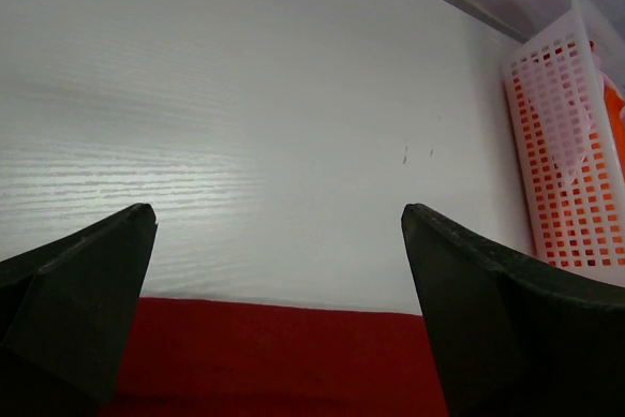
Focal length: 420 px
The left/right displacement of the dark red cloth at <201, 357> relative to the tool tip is 4 centimetres left.
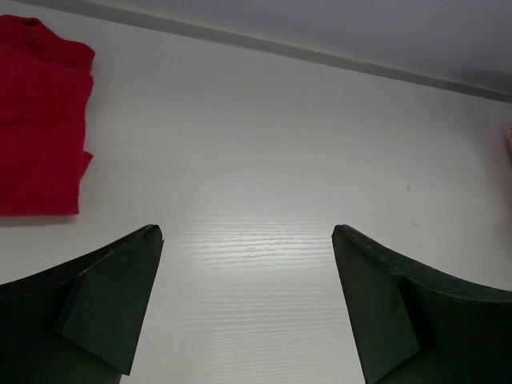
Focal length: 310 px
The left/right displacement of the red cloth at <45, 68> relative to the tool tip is 18 centimetres left.
